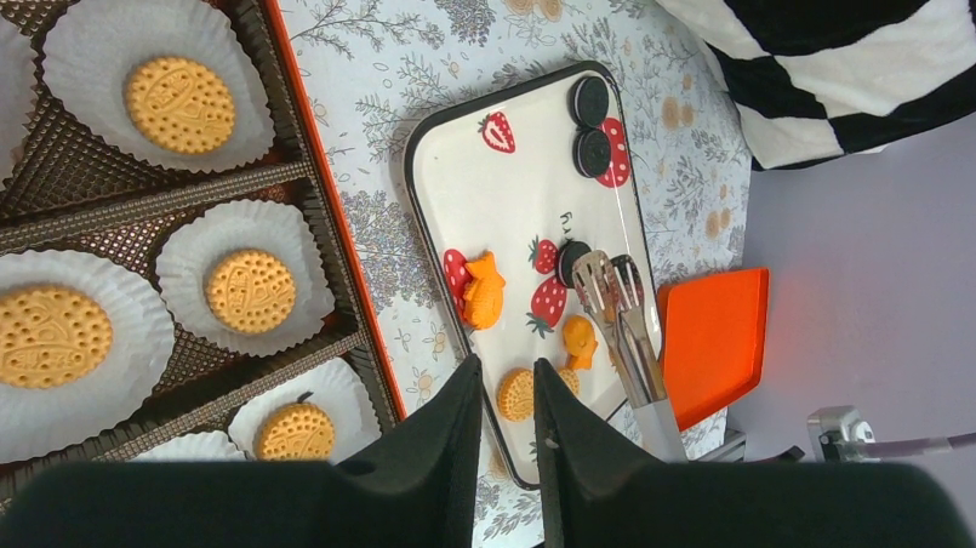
Looking at the gripper, is the round golden cookie located at (x=55, y=324) off to its left or its right? Answer in a sentence. Answer: To center on the round golden cookie located at (x=55, y=324), the arm must translate left.
How far is the white strawberry tray located at (x=504, y=200) beyond where the jaws currently end, along the gripper axis? Answer in a sentence. Answer: Depth-wise, along the approach, the white strawberry tray located at (x=504, y=200) lies in front of the fingers by 26.7 cm.
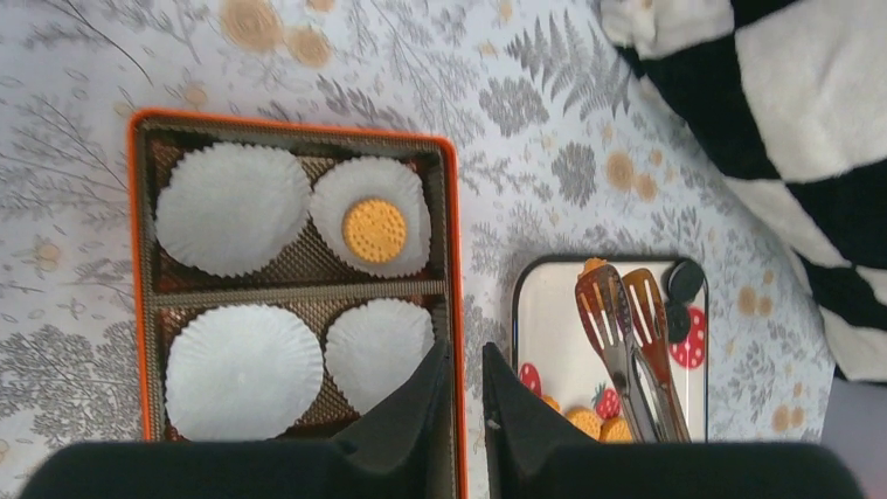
Looking at the gripper, is the orange box located at (x=306, y=283) off to its left or its right? Answer in a sentence. Answer: To center on the orange box located at (x=306, y=283), the arm must translate left.
How far is the round golden cookie located at (x=375, y=228) beyond where the jaws currently end, along the gripper axis? Answer in a sentence. Answer: Depth-wise, along the approach, the round golden cookie located at (x=375, y=228) lies in front of the fingers by 19.4 cm.
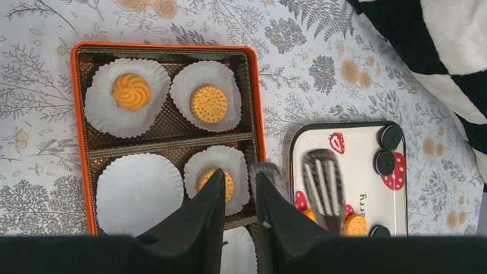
Looking at the gripper, is the orange box located at (x=174, y=139) off to its left or its right? Answer in a sentence. Answer: To center on the orange box located at (x=174, y=139), the arm must translate left.
How far is the orange swirl cookie located at (x=129, y=88) beyond where the jaws currently end, along the gripper axis? Answer in a sentence. Answer: Depth-wise, along the approach, the orange swirl cookie located at (x=129, y=88) lies in front of the fingers by 18.5 cm.
